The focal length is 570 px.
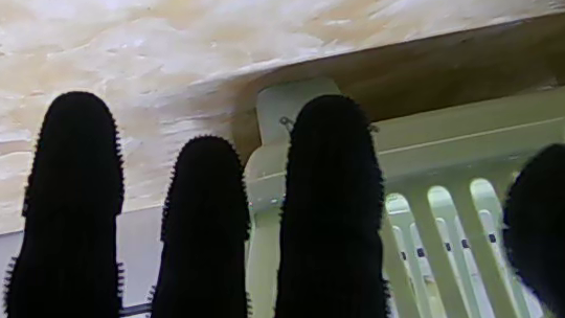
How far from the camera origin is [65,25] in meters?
0.20

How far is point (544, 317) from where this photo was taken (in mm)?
267

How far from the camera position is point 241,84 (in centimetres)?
30.1

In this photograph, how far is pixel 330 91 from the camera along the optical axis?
0.33 meters

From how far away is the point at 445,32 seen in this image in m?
0.30

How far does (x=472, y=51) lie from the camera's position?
33.5cm

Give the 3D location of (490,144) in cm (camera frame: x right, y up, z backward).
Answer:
(9.3, 0.7, -28.3)

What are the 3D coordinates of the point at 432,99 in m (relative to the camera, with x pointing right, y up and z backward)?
(0.102, 0.042, -0.422)

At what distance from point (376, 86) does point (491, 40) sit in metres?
0.07

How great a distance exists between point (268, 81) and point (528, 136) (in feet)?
0.41

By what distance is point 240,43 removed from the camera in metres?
0.25

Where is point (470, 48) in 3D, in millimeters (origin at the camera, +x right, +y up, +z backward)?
(98, 60, -326)

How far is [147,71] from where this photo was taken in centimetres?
25.7

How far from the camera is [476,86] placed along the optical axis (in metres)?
0.41
